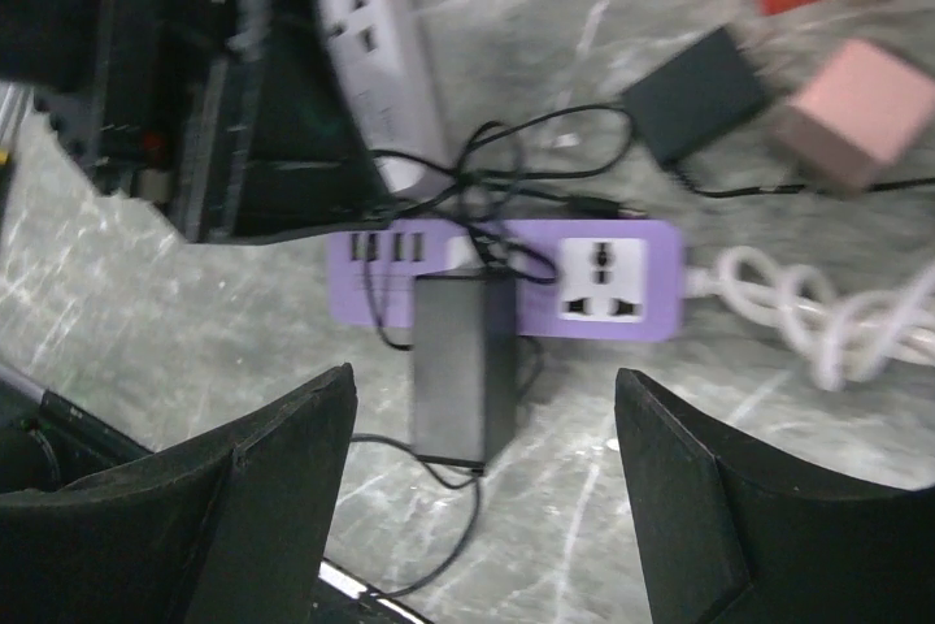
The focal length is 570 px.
The purple power strip - right of the hand or not?
nope

After going 0.04 m forward, am I still short of the purple power strip?
yep

